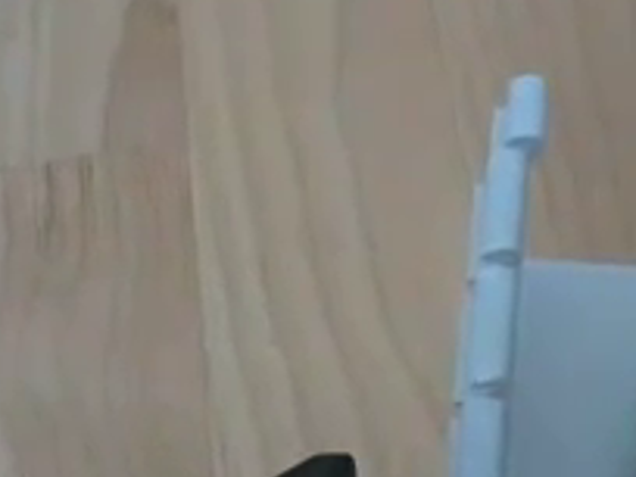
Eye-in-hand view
Next: the spot at pixel (48,138) or the spot at pixel (14,453), which is closer to the camera? Answer: The spot at pixel (14,453).
Looking at this photo, what's the depth of the spot at pixel (45,350) in cm? Answer: 16.2 centimeters.
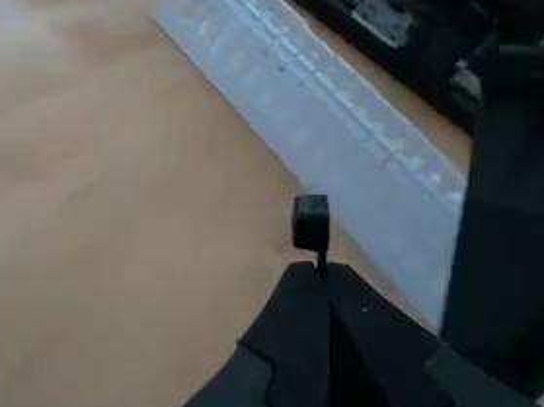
Next: the spot at pixel (498,298) or the spot at pixel (227,244), which is closer to the camera? Answer: The spot at pixel (498,298).
Looking at this photo, what's the depth of the spot at pixel (310,170) in cm? Answer: 32.2 centimeters.
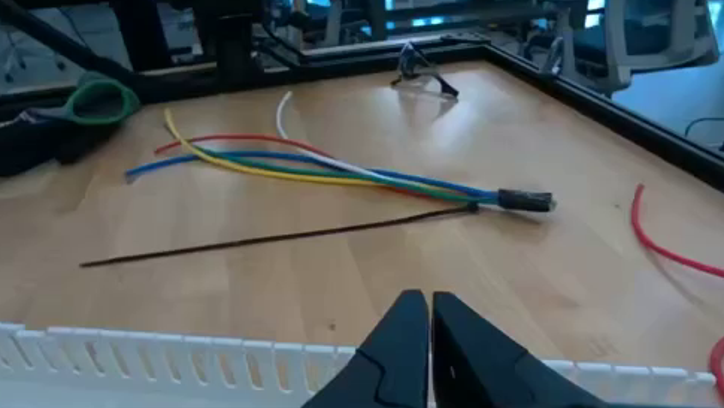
Next: the spot at pixel (484,356) or the spot at pixel (442,235), which is closer to the camera? Answer: The spot at pixel (484,356).
Looking at this photo, what's the depth of the spot at pixel (282,378) in cm? Answer: 23.1 centimeters.
